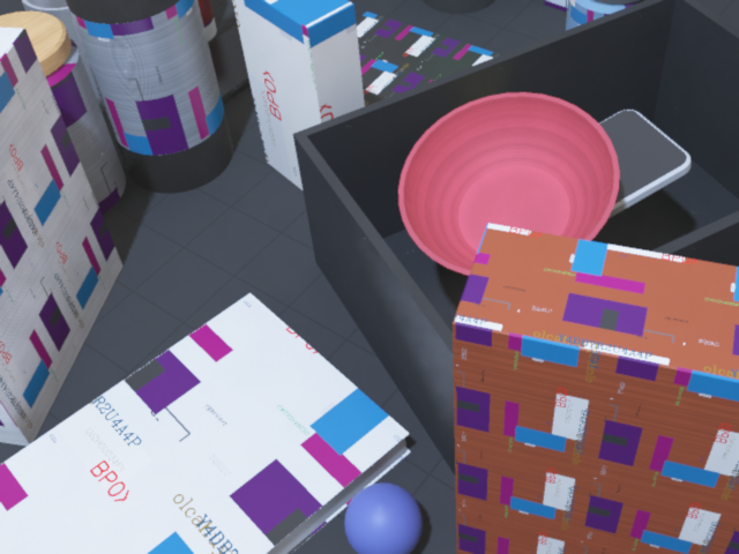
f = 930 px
Q: Next: the bowl at column 507, row 176 or point column 124, row 127, which is closer to the camera?
A: the bowl at column 507, row 176
Q: How far off is the ball at column 383, row 521 from whoever took this picture? Answer in m. No need to be exact.
A: about 0.49 m
Q: Does the camera see point column 201, row 133 from a shorter distance than point column 124, row 493?
A: no
